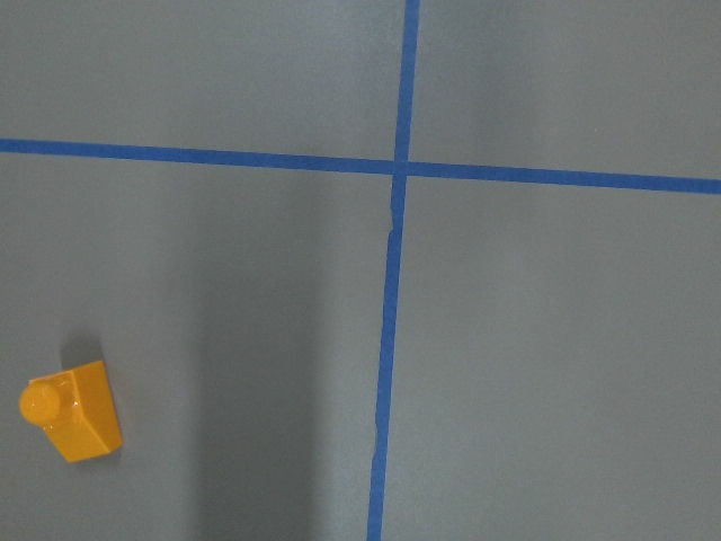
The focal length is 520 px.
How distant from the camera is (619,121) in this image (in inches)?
14.20

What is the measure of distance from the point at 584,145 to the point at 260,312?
25.5cm

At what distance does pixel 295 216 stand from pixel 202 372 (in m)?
0.130

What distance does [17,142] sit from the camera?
37.8 cm

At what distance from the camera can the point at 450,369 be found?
365mm

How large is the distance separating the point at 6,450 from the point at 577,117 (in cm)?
47.4

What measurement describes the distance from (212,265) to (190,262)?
0.62 inches

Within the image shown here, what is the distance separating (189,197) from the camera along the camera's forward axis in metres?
0.373

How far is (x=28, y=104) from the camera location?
1.240 ft

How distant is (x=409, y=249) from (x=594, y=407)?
0.552ft

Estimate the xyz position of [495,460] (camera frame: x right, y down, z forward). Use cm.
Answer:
(9.3, 13.4, 36.4)

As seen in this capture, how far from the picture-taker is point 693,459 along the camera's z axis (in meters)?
0.358

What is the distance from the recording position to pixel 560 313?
1.189 feet

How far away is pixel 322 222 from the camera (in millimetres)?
369

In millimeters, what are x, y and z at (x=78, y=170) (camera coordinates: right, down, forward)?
(-205, -71, 376)

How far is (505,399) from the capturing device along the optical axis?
364mm

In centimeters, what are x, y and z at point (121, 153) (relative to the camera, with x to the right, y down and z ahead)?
(-17.3, -8.3, 37.5)

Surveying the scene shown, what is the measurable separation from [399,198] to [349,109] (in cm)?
7.2
